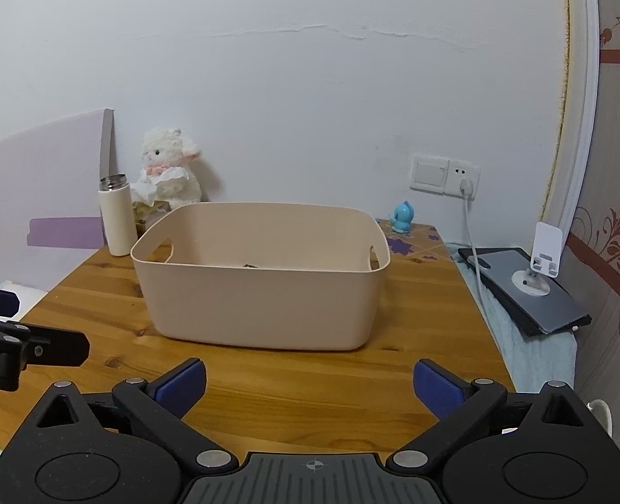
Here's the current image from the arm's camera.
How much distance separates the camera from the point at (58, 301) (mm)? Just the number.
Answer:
445
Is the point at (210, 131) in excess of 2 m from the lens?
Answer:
nope
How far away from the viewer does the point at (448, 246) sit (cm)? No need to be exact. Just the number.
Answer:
82
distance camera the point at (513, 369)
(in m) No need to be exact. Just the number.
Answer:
0.51
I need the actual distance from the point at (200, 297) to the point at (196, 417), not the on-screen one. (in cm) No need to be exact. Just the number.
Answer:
13
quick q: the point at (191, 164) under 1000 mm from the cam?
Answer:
yep
